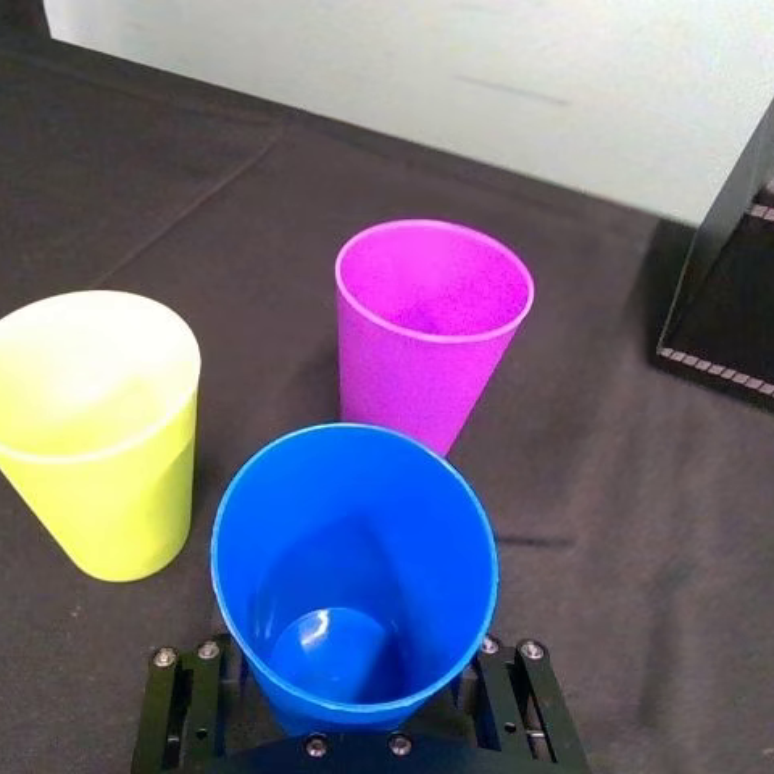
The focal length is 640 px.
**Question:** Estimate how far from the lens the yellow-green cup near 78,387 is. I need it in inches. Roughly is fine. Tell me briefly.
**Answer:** The camera is separated from the yellow-green cup near 78,387 by 8 in.

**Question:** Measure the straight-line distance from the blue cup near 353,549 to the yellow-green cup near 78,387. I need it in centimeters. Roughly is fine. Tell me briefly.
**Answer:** Between the blue cup near 353,549 and the yellow-green cup near 78,387, the distance is 10 cm.

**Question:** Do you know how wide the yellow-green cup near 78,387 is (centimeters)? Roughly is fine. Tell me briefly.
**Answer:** The width across the yellow-green cup near 78,387 works out to 6 cm.

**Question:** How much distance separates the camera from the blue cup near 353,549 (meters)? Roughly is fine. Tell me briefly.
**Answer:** In camera coordinates, the blue cup near 353,549 has a depth of 0.18 m.

